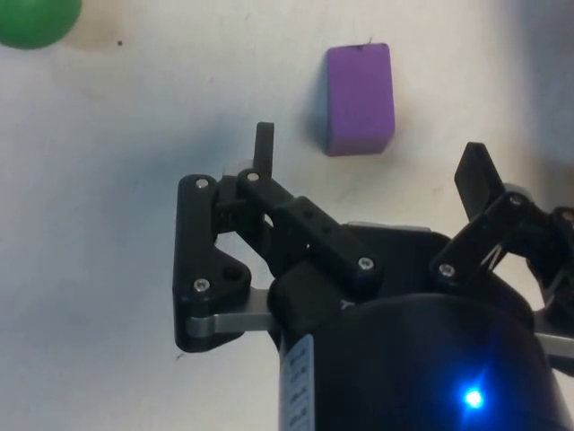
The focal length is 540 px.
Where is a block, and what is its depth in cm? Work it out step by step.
Position in the image: (359, 100)
Endpoints: (360, 46), (360, 153)
Size in the image = 153 - 46 = 107 px
True size ~ 5.2 cm
Depth = focal length * true size / size in the image = 540 * 5.2 / 107 = 26.2 cm
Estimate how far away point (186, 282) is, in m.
0.141
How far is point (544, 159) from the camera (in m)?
0.295
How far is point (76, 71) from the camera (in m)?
0.254
